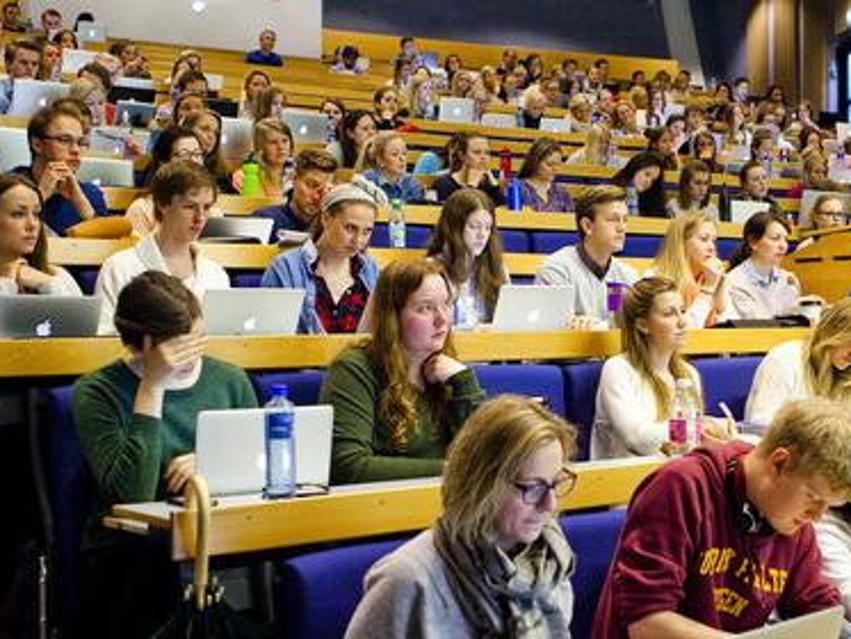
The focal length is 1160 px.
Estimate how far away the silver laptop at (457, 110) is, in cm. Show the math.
Opposite edges: (438, 111), (476, 111)
True size ≈ 29.3 cm
Size in pixels = 476 - 438 = 38 px
Distance from the camera = focal length × true size / size in pixels = 1160 × 29.3 / 38 = 894.4 cm
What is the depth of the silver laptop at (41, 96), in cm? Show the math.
Opposite edges: (12, 88), (67, 92)
True size ≈ 30.1 cm
Size in pixels = √((67 - 12)² + (92 - 88)²) = 55 px
Distance from the camera = focal length × true size / size in pixels = 1160 × 30.1 / 55 = 634.8 cm
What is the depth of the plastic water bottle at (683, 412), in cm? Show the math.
Opposite edges: (683, 378), (683, 454)
True size ≈ 18.9 cm
Size in pixels = 454 - 378 = 76 px
Distance from the camera = focal length × true size / size in pixels = 1160 × 18.9 / 76 = 288.5 cm
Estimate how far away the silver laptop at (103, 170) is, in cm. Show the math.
Opposite edges: (79, 171), (134, 174)
True size ≈ 24.6 cm
Size in pixels = √((134 - 79)² + (174 - 171)²) = 55 px
Distance from the camera = focal length × true size / size in pixels = 1160 × 24.6 / 55 = 518.8 cm
